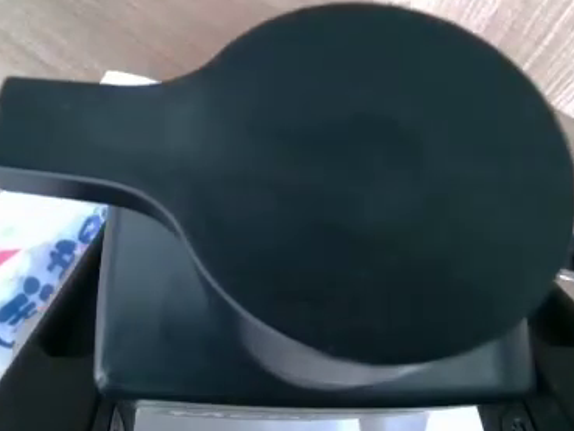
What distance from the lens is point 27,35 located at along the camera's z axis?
0.321m

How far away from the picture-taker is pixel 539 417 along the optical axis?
3.12 inches

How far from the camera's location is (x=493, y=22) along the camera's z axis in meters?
0.318

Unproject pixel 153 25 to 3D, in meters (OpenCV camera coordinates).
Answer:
(-0.092, -0.130, 0.337)

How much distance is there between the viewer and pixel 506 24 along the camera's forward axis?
31.4cm

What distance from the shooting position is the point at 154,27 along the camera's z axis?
13.25 inches

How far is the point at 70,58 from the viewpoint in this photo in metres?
0.318

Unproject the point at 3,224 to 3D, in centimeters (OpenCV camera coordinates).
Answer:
(-12.2, 0.4, 20.5)

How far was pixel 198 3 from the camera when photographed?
351 millimetres

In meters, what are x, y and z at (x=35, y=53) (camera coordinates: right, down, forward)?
(-0.166, -0.106, 0.316)

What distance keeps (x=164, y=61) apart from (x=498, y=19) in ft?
0.688

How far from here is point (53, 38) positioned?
322 mm

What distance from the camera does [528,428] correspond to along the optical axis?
0.082 metres
